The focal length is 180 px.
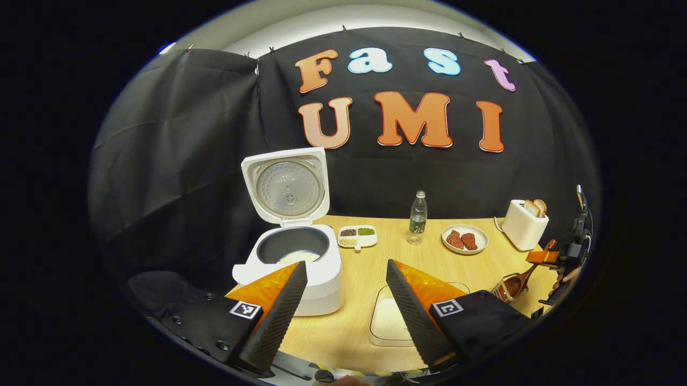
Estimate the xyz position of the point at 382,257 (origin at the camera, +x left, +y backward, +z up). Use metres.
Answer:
(-0.135, -0.547, -0.247)

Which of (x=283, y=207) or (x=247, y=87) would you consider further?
(x=247, y=87)

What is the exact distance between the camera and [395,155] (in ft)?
2.531

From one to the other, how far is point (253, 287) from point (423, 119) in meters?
0.845

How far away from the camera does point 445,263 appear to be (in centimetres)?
44.5

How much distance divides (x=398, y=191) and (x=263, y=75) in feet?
4.082

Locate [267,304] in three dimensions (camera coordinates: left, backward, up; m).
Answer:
(0.045, -0.073, -0.072)

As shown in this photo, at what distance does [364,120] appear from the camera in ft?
2.499

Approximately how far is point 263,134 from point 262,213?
2.468 ft

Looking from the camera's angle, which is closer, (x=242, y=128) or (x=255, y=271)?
(x=255, y=271)

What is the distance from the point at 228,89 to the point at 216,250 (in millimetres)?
1029

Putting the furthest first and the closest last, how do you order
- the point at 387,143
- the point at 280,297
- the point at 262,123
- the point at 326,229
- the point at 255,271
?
1. the point at 262,123
2. the point at 387,143
3. the point at 326,229
4. the point at 255,271
5. the point at 280,297

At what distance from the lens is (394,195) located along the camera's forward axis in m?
0.847

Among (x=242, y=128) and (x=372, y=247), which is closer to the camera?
(x=372, y=247)

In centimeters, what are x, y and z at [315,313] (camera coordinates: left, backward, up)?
(6.8, -31.7, -32.5)

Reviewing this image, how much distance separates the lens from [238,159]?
31.94 inches

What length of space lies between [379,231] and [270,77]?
126.7 cm

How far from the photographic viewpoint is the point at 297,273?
0.120 meters

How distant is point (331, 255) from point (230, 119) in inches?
37.01

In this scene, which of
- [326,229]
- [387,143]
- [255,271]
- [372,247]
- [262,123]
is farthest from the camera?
[262,123]

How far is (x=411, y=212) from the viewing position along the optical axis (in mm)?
578

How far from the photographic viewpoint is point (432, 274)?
41.1 centimetres

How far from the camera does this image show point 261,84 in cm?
84.1
